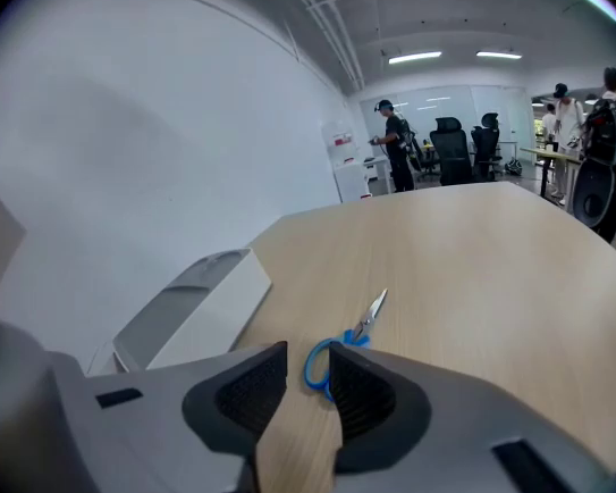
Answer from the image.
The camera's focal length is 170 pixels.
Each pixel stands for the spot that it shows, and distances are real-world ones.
The distance from the spot at pixel x=322, y=349 to the spot at pixel x=273, y=100 is 1267 mm.
Comparing how far the spot at pixel x=167, y=326 and the spot at pixel x=315, y=126 are from the camera, the farther is the spot at pixel x=315, y=126.
The distance between the lens and the spot at pixel x=354, y=115 is 3560 mm.
For the spot at pixel x=271, y=239 versus the spot at pixel x=322, y=349, the deeper object is the spot at pixel x=271, y=239.
